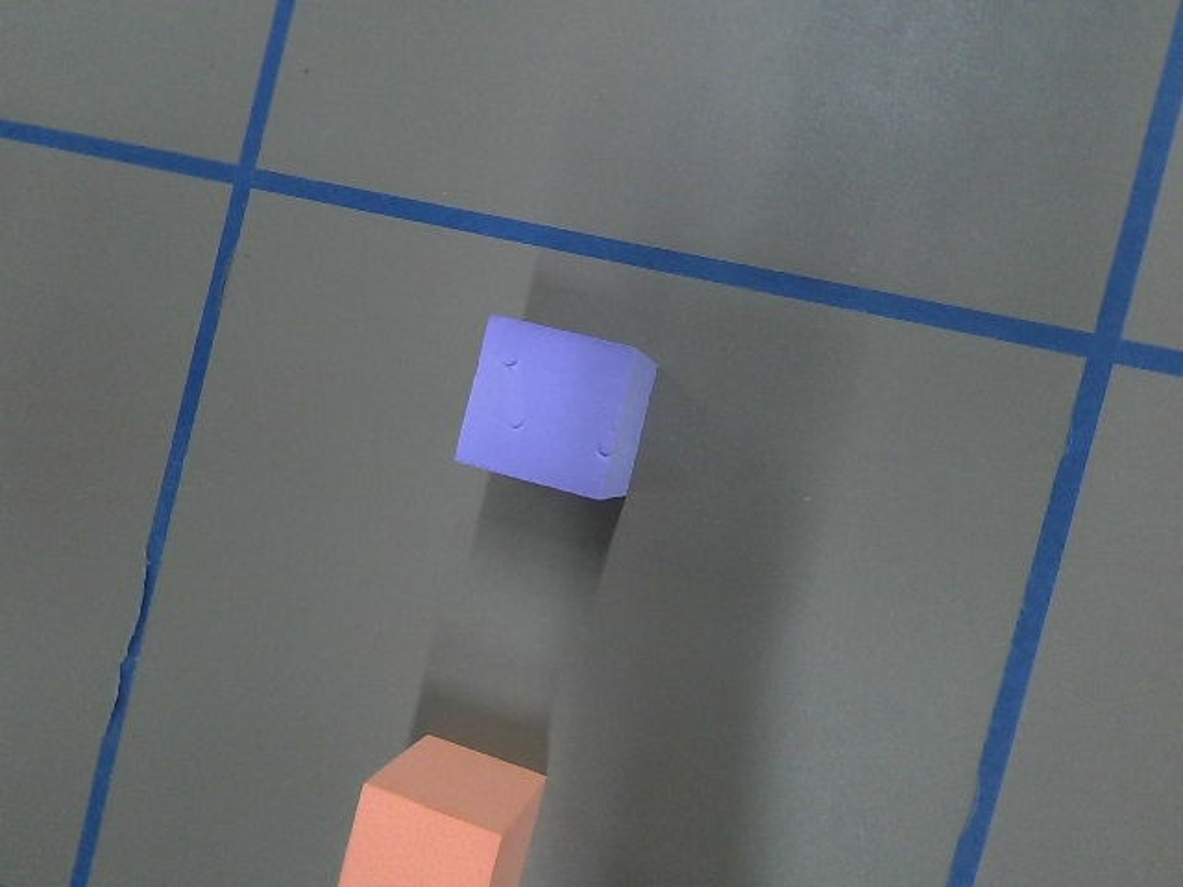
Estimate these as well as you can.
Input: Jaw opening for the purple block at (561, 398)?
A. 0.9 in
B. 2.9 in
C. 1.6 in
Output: B. 2.9 in
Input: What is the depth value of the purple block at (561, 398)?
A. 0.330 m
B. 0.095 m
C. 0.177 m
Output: A. 0.330 m
